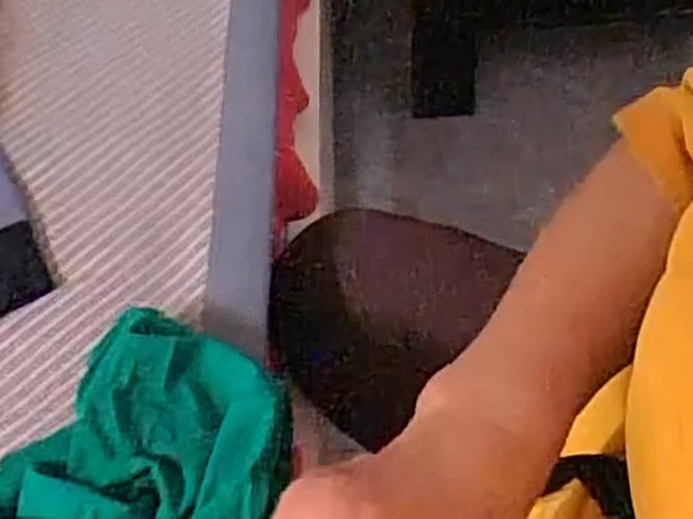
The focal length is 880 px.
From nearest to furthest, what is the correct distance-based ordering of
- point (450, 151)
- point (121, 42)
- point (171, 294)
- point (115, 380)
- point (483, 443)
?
point (483, 443), point (115, 380), point (171, 294), point (121, 42), point (450, 151)

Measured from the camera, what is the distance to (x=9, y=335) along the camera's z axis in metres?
0.573

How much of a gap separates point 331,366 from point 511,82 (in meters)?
0.582

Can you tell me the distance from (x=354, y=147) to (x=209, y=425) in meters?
0.728

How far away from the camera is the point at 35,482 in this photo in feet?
1.508

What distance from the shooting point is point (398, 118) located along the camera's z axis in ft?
3.790

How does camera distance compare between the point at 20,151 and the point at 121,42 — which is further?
the point at 121,42

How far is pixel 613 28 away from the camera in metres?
1.100

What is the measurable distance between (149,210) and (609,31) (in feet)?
2.391

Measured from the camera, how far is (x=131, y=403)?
1.612 ft

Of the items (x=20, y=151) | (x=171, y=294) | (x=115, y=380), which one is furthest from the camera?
(x=20, y=151)

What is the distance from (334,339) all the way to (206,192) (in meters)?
0.162

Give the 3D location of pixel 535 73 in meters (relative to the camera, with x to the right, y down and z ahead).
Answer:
(0.251, -0.248, 1.138)

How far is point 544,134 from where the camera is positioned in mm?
1180

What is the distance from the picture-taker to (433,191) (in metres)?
1.211

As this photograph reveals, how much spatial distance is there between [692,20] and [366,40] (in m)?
0.435

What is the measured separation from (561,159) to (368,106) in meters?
0.283

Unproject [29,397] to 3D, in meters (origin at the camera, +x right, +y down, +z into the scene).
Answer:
(-0.182, 0.079, 0.551)

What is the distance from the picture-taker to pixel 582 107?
1.166 m

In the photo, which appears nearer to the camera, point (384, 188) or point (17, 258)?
point (17, 258)

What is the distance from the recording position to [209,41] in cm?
70.8

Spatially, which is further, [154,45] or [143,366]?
[154,45]

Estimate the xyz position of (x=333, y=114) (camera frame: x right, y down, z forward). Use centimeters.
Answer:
(-1.6, -18.9, 113.8)
